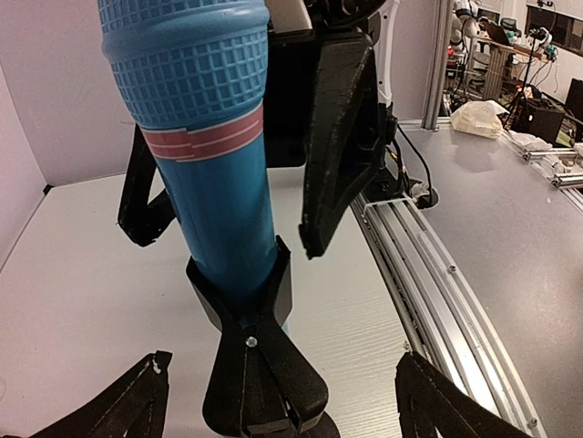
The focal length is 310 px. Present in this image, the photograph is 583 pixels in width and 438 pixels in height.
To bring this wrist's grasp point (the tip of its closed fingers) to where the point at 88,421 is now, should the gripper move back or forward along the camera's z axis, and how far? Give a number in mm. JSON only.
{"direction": "back", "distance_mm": 42}

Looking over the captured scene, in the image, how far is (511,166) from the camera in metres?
0.62

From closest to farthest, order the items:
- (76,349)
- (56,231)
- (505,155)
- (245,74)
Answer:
(245,74) < (76,349) < (56,231) < (505,155)

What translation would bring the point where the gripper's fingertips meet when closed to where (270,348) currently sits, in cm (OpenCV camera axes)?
(-0.4, -1.0, 0.1)

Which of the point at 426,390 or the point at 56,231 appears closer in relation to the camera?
the point at 426,390

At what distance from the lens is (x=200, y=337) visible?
359mm

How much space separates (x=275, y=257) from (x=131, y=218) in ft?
0.19

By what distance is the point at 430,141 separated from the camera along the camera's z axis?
0.70 meters

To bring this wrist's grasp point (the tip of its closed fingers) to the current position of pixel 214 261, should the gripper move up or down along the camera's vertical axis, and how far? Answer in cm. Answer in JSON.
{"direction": "up", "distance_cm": 3.7}

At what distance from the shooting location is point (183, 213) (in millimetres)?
91

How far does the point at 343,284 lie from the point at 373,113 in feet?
1.06

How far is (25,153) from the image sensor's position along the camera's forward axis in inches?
23.36

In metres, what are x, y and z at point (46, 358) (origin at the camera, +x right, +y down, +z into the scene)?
(-0.335, 0.204, 0.317)

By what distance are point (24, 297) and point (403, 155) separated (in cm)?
81.0

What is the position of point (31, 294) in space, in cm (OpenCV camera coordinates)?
(-43.4, 13.9, 40.2)

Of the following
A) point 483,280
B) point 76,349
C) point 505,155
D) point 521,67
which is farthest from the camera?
point 521,67

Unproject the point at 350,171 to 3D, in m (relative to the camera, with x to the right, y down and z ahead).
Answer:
(0.029, -0.018, 0.130)

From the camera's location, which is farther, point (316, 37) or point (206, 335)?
point (206, 335)

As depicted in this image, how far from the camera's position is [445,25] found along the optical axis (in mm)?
577

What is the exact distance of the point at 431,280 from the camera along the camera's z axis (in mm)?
389

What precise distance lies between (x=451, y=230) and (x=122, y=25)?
20.69 inches

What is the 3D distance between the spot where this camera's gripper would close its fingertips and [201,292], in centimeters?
4.2

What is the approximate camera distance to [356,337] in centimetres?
34.9

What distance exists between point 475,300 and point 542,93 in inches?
132.62

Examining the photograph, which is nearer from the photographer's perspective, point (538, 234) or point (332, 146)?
point (332, 146)

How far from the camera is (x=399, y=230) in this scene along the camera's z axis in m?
0.47

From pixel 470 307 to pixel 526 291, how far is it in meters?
0.11
